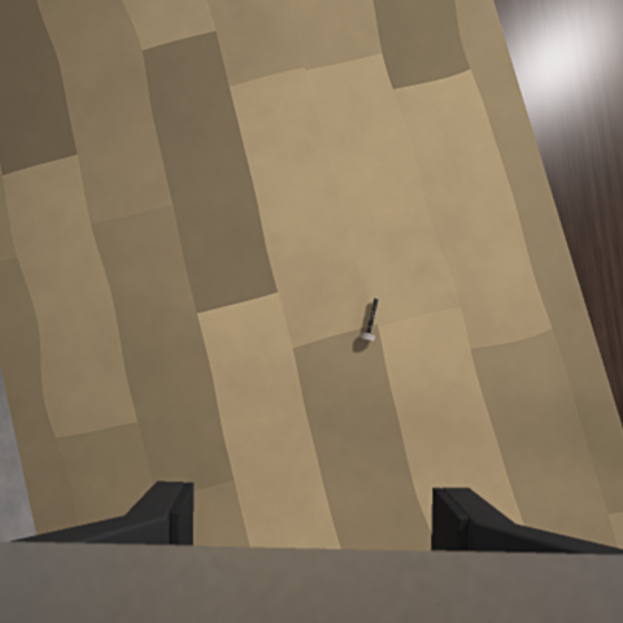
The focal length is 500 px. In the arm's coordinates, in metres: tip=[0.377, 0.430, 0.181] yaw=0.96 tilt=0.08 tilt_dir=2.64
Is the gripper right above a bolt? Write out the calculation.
Bolt: at (370, 322)
Going straight down, the gripper lands at: (293, 410)
Offset right in the image ≈ 0.053 m
Offset up in the image ≈ 0.063 m
Image right, in the arm's axes = (cos(yaw), sin(yaw)) = (cos(0.96), sin(0.96)) = (0.574, 0.819)
Image up, in the arm's axes = (-sin(yaw), cos(yaw)) = (-0.819, 0.574)
Move = offset right · image right + offset up · image up = 0.053 · (0.574, 0.819) + 0.063 · (-0.819, 0.574) = (-0.021, 0.080) m
Target = tip + move = (0.377, 0.430) + (-0.021, 0.080) = (0.356, 0.510) m
Length of the move = √((-0.021)² + 0.080²) = 0.083 m
Lined up (within 0.02 m)? 0.083 ≥ 0.02, so no
